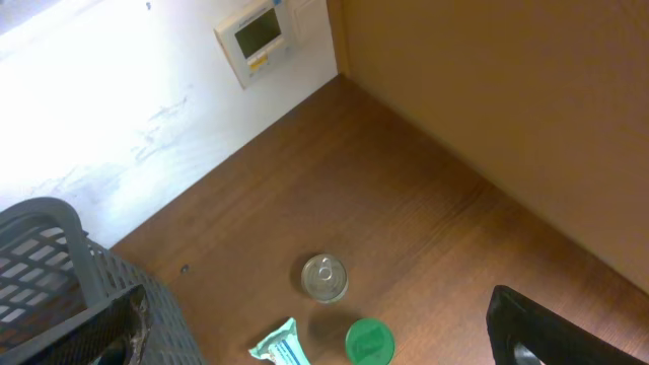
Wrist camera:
width across the can near (326, 283)	7.8 cm
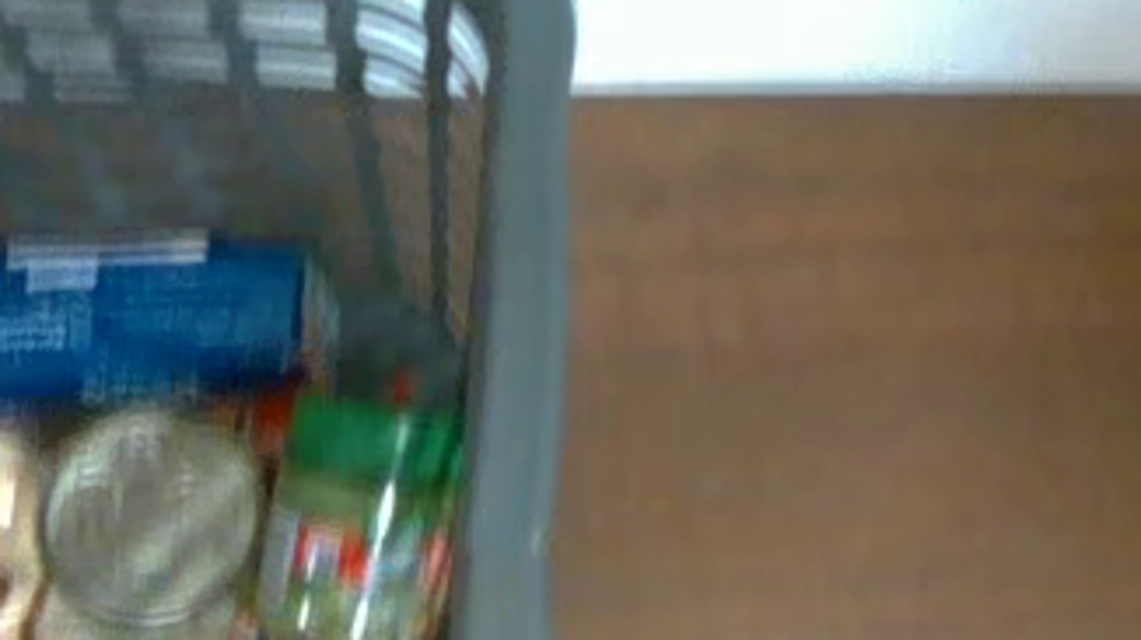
width across the silver tin can	7.1 cm
